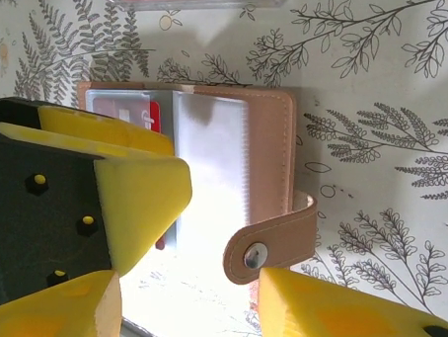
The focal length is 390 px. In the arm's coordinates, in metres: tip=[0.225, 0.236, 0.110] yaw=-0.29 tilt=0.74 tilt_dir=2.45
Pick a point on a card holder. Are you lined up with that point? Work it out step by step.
Card holder: at (282, 225)
Going straight down, the gripper lands at: (280, 227)
Error right in the picture ≈ -0.002 m
Error up in the picture ≈ -0.002 m
Picture right, in the arm's axes = (cos(yaw), sin(yaw)) = (cos(-0.29), sin(-0.29)) = (0.958, -0.286)
Picture up, in the arm's axes = (-sin(yaw), cos(yaw)) = (0.286, 0.958)
Move = error right · picture right + error up · picture up = -0.002 · (0.958, -0.286) + (-0.002) · (0.286, 0.958) = (-0.002, -0.001) m
Target = tip + move = (0.225, 0.236) + (-0.002, -0.001) = (0.223, 0.235) m
Distance to move = √((-0.002)² + (-0.001)²) = 0.002 m
Lined up (within 0.02 m)? 0.002 < 0.02, so yes
